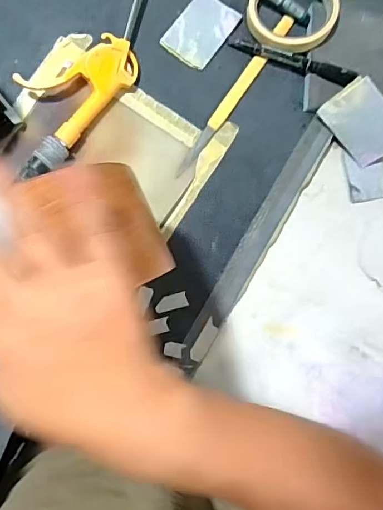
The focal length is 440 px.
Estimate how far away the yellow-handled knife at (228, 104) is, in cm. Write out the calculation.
Edges: (291, 17), (178, 175)
Physical size across the view ~ 21.3 cm
Size in pixels = sqrt((291 - 178)**2 + (175 - 17)**2) = 194 px
Distance = focal length * physical size / size in pixels = 440 * 21.3 / 194 = 48.3 cm
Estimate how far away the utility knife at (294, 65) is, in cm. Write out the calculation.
Edges: (229, 42), (352, 81)
Physical size across the view ~ 13.8 cm
Size in pixels = sqrt((352 - 229)**2 + (81 - 42)**2) = 129 px
Distance = focal length * physical size / size in pixels = 440 * 13.8 / 129 = 47.1 cm
